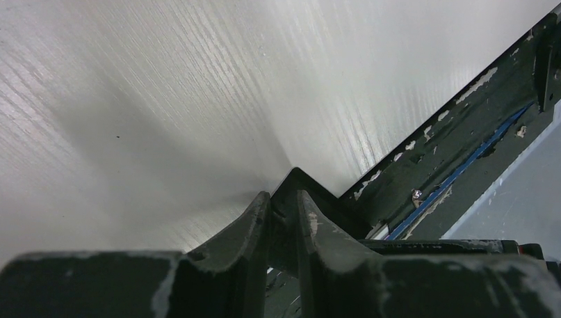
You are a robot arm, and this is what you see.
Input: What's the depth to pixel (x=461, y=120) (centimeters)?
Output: Roughly 21.6 centimeters
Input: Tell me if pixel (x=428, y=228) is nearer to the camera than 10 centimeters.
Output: No
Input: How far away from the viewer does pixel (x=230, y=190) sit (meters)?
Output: Roughly 0.141 meters
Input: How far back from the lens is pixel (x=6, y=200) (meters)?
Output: Roughly 0.099 meters
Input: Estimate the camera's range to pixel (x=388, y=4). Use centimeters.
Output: Roughly 14.9 centimeters
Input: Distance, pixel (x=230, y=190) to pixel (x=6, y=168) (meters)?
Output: Roughly 0.079 meters
